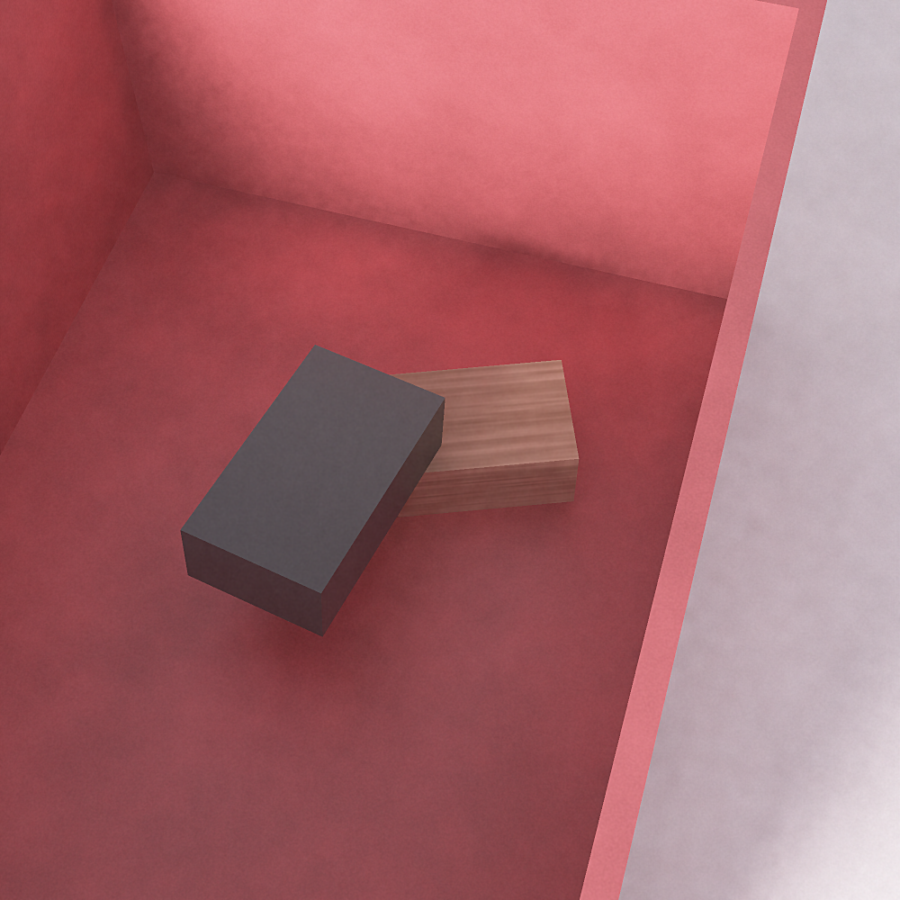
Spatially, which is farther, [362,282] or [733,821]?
[362,282]

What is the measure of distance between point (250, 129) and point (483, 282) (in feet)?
0.415

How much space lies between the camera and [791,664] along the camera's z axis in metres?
0.582

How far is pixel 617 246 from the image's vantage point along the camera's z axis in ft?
2.196

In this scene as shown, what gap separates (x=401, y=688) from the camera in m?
0.574

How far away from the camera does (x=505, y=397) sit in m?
0.608

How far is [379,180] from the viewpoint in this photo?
0.679 metres

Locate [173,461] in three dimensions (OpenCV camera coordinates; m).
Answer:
(-0.117, 0.005, 0.632)

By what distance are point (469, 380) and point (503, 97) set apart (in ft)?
0.386

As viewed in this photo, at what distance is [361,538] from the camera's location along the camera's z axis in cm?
53.8

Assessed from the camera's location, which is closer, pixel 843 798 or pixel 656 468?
pixel 843 798

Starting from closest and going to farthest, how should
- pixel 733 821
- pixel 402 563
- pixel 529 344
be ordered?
pixel 733 821
pixel 402 563
pixel 529 344

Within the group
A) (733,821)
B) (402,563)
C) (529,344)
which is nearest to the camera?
(733,821)

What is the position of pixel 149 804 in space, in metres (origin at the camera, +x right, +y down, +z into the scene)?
(-0.111, 0.131, 0.550)

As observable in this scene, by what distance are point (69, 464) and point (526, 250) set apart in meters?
0.228

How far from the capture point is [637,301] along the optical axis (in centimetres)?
67.7

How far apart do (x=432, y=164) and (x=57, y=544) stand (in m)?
0.231

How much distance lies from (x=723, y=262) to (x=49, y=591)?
0.320 meters

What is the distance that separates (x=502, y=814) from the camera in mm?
547

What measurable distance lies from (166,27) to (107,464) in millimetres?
189

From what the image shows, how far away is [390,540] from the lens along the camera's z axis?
2.001 ft

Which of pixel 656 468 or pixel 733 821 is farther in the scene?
pixel 656 468

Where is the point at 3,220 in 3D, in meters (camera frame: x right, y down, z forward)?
(-0.176, -0.091, 0.587)
